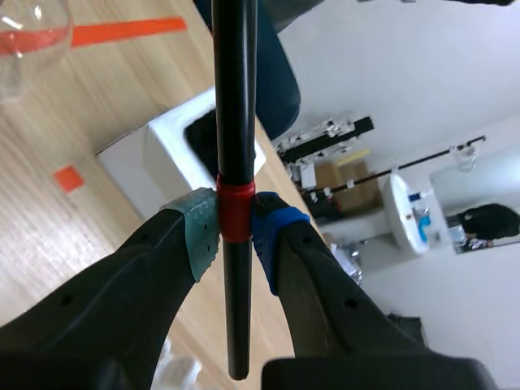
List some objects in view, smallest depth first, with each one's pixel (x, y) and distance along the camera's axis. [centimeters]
1. clear plastic object: [35, 35]; 27.6 cm
2. white box: [154, 165]; 28.6 cm
3. dark blue chair: [278, 96]; 63.1 cm
4. white sink: [403, 224]; 215.3 cm
5. clear plastic object: [465, 158]; 219.8 cm
6. cardboard box: [367, 197]; 247.7 cm

